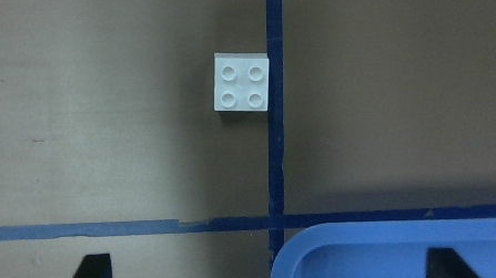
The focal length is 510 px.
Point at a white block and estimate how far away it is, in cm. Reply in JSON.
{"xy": [240, 73], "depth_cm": 29.9}
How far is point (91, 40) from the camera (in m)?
0.313
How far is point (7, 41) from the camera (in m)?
0.311
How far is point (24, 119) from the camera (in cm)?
32.0
